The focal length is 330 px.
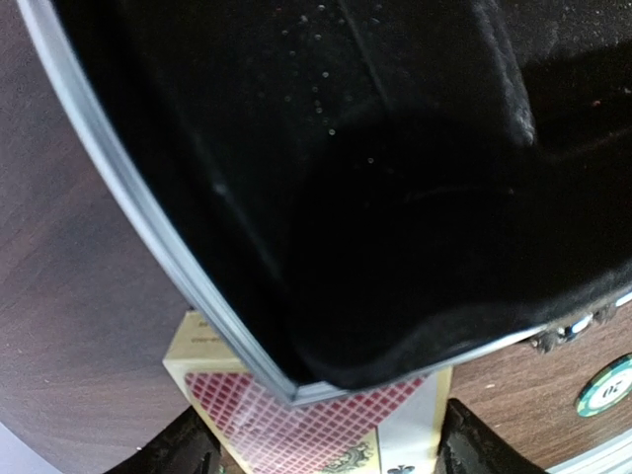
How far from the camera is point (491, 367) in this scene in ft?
0.311

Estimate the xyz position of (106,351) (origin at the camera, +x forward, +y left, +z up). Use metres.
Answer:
(0.097, 0.078, -0.037)

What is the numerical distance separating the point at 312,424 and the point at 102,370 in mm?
89

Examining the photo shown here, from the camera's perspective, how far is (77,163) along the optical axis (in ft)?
0.214

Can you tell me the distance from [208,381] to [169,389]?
51 millimetres

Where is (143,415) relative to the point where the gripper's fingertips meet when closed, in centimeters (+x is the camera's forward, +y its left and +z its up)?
(2.4, 8.0, -2.0)

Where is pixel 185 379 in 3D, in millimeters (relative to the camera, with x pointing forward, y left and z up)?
(70, 33, -32)

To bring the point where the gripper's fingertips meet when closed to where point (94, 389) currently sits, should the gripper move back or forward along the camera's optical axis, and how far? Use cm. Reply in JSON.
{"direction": "forward", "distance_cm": 1.9}

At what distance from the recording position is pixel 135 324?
0.089 metres

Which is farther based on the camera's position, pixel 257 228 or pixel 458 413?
pixel 458 413

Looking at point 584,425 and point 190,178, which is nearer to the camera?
point 190,178

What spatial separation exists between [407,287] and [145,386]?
11.1 centimetres

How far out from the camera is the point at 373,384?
0.135 feet

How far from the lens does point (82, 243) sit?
0.250 ft

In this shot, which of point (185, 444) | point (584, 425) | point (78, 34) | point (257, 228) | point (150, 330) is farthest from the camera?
point (584, 425)

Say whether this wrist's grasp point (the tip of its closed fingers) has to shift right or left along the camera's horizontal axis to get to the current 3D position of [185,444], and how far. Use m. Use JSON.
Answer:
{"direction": "left", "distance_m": 0.036}

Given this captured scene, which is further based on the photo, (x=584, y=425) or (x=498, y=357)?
(x=584, y=425)

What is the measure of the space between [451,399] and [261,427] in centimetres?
5.5

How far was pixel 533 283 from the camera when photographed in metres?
0.035

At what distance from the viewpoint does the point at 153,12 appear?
0.033 m

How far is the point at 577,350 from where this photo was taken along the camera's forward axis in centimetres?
9.2

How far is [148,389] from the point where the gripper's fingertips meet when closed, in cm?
6.9

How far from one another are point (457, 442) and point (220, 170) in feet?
0.284

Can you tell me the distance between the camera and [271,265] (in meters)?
0.048

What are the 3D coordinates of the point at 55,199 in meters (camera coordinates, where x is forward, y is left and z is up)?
(0.070, 0.073, 0.013)

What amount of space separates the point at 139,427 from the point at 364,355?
0.142m

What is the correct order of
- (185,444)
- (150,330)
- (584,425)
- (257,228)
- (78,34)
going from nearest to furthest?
(78,34) → (257,228) → (185,444) → (150,330) → (584,425)
